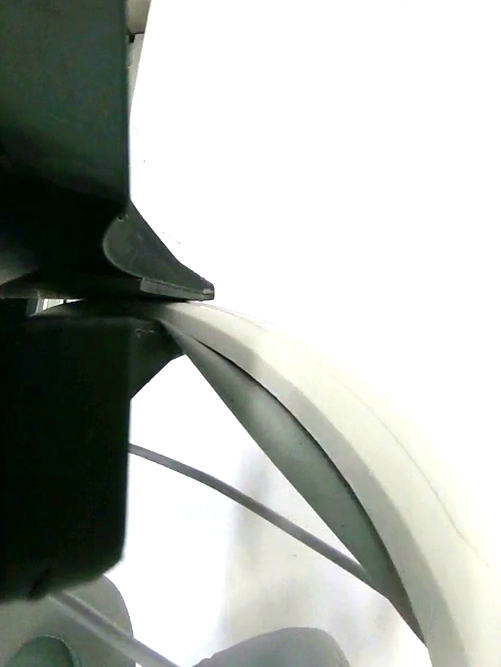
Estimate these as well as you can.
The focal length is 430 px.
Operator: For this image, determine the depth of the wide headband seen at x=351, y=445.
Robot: Approx. 8.2 cm
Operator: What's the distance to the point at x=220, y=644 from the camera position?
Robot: Approx. 28.5 cm
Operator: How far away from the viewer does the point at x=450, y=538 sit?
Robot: Approx. 8.2 cm
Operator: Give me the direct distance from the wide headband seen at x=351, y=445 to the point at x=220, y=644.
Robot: Approx. 27.8 cm
